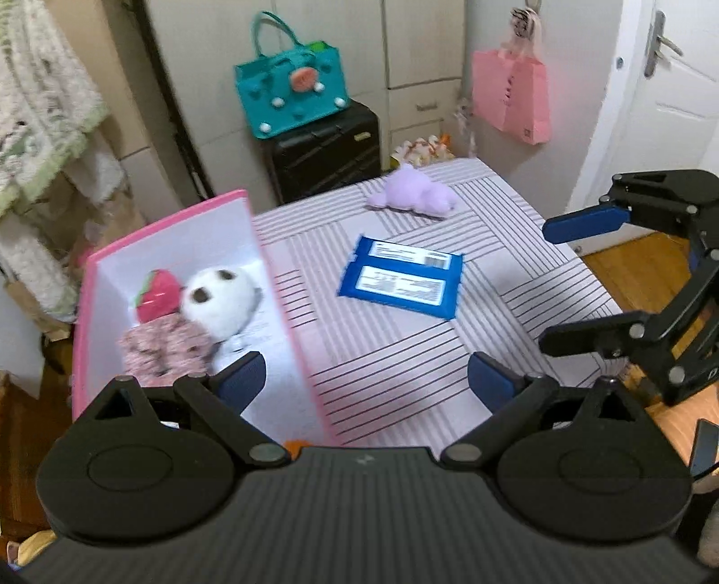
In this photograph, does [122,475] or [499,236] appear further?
[499,236]

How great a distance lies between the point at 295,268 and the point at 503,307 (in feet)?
0.807

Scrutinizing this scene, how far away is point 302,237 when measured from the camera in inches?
17.02

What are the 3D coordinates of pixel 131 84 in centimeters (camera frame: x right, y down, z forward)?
(-75.3, -62.8, 76.3)

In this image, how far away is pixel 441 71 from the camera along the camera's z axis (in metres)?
1.096

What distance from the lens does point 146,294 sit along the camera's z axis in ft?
0.942

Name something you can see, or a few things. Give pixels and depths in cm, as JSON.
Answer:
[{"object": "pink bag", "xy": [512, 94], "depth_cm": 85.9}, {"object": "teal bag", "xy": [292, 94], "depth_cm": 79.4}, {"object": "blue wipes pack", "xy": [401, 276], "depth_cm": 36.1}, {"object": "purple plush", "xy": [411, 193], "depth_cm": 42.8}, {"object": "black suitcase", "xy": [323, 153], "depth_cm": 91.8}, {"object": "striped cloth", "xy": [404, 359], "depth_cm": 32.0}]

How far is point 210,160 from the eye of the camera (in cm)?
98.4

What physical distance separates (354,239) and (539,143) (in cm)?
85.8

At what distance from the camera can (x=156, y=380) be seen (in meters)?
0.248

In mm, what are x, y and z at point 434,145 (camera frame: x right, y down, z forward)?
(288, -531, 1262)

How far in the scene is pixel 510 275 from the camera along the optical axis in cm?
37.5

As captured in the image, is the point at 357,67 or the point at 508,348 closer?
the point at 508,348

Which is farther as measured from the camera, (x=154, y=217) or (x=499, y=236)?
(x=154, y=217)

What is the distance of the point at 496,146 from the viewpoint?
1.137m

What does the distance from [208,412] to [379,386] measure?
0.243 metres

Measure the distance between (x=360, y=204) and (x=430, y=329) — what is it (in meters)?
0.214

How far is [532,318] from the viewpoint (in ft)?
1.104
